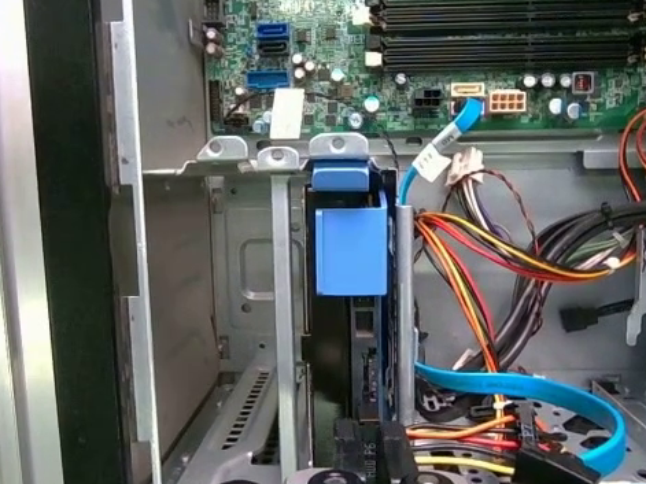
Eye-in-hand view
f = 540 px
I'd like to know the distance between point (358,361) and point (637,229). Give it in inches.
6.5
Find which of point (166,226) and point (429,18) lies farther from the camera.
point (429,18)
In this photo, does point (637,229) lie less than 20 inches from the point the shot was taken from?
Yes.
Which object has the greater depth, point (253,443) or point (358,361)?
point (253,443)
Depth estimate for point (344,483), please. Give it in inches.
4.3
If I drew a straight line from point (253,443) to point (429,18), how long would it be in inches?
8.7
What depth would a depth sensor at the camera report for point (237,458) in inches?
8.3
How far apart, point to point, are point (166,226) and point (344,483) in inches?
6.3
